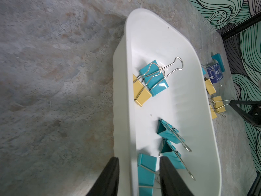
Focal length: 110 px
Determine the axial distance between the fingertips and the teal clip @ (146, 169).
0.025 m
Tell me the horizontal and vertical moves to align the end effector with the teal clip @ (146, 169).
Right by 0.010 m, down by 0.049 m
